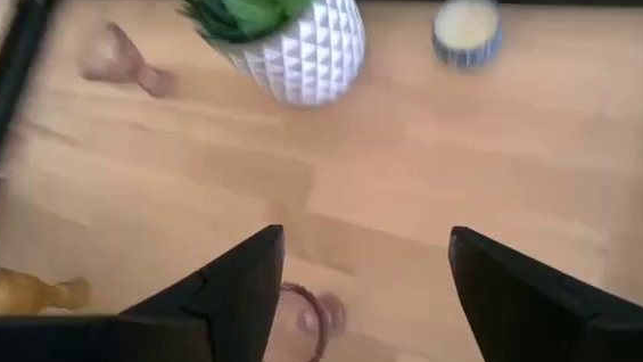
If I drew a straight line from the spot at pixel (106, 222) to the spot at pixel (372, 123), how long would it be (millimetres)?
362 millimetres

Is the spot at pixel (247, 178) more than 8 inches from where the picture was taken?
Yes

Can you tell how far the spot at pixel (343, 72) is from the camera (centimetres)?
36.2 centimetres

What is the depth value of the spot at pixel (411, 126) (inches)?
14.2 inches

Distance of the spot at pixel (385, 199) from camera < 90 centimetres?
Yes

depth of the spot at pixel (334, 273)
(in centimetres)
35.9 centimetres

